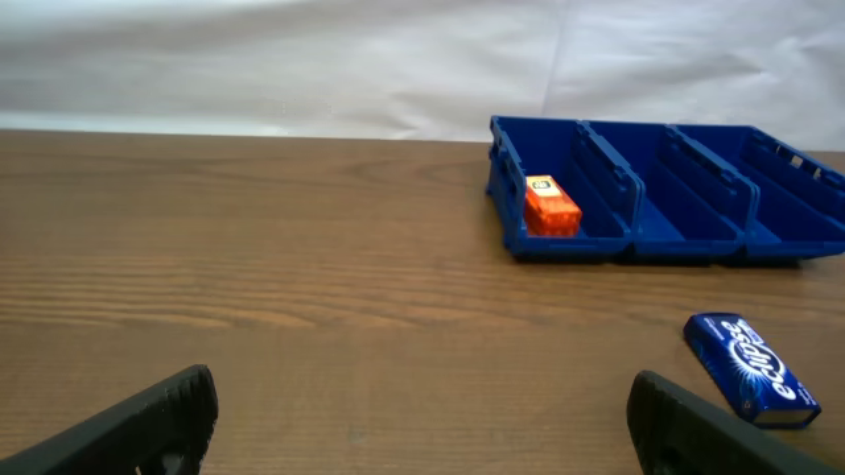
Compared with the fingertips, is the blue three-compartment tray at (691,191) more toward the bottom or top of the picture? top
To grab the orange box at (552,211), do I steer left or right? right
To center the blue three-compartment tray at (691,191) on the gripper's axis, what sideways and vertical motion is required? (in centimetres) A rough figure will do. right: 25cm, down: 7cm
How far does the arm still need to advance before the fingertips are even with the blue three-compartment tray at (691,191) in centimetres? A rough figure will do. 34cm
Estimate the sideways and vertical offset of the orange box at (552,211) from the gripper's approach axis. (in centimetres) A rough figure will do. right: 10cm, down: 7cm
